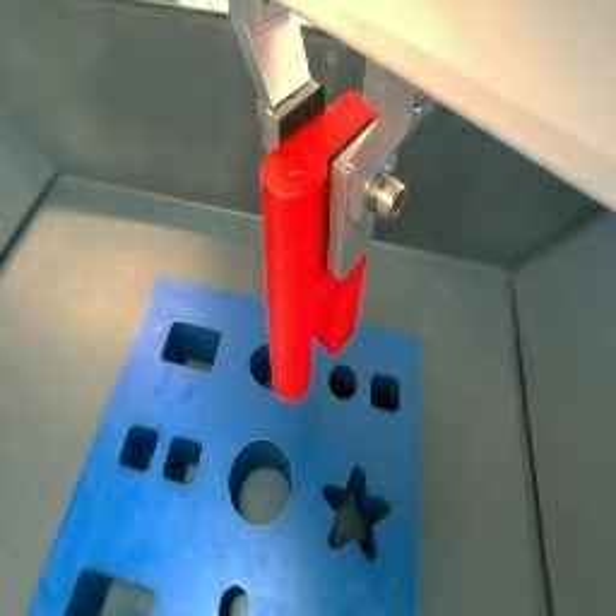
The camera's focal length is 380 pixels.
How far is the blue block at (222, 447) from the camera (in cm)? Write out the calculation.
Real size ~ 23.0 cm
Endpoints: (92, 447), (417, 447)
Apparent size = 417 - 92 = 325 px
Distance = focal length * real size / apparent size = 380 * 23.0 / 325 = 26.9 cm
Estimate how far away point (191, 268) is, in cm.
39.6
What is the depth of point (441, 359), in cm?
35.8
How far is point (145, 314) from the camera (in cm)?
31.1
